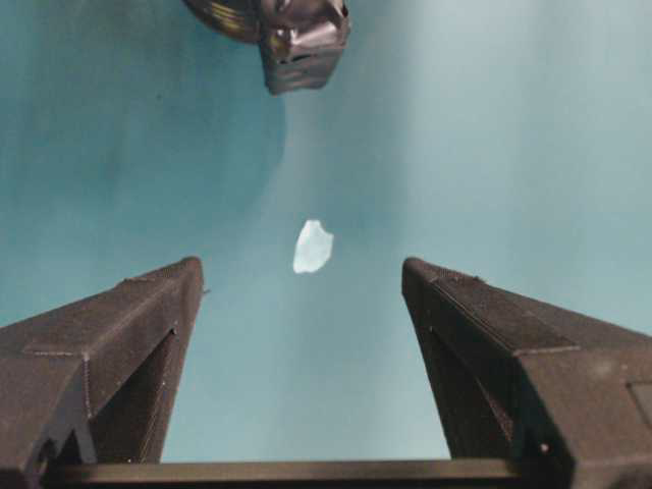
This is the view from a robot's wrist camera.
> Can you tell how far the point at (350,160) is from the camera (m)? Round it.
0.22 metres
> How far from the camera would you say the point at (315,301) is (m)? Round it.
0.22 metres
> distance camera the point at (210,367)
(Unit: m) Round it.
0.21 metres
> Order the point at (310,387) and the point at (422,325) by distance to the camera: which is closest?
the point at (422,325)
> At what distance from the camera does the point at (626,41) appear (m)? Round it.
0.23 metres
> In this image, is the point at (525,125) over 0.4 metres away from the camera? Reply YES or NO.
NO
